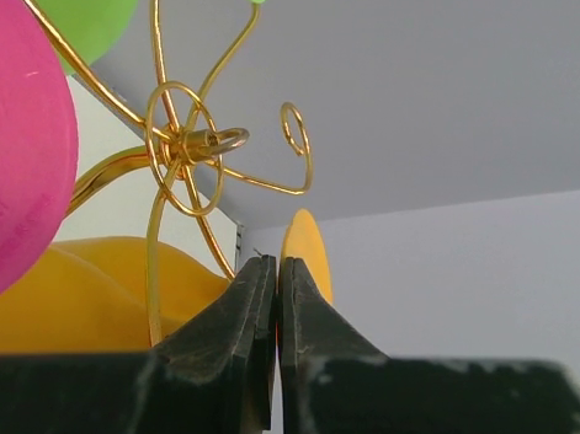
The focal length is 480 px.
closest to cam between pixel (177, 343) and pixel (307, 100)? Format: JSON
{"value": "pixel (177, 343)"}
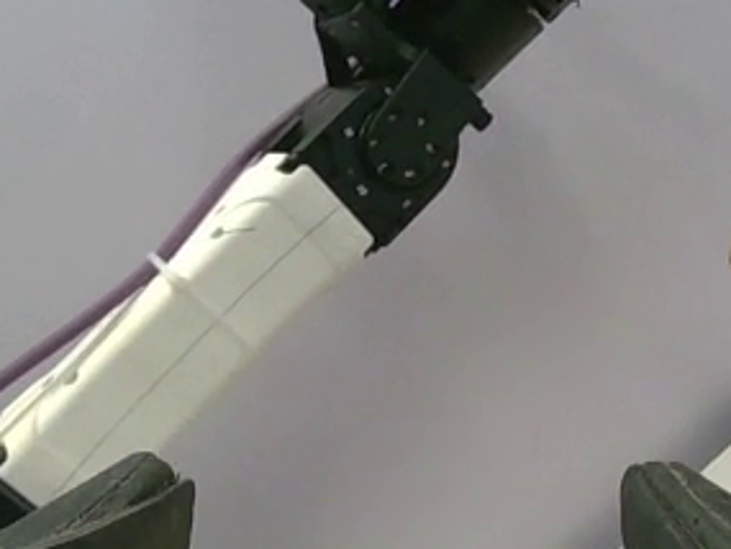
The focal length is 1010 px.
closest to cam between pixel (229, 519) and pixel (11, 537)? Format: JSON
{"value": "pixel (11, 537)"}
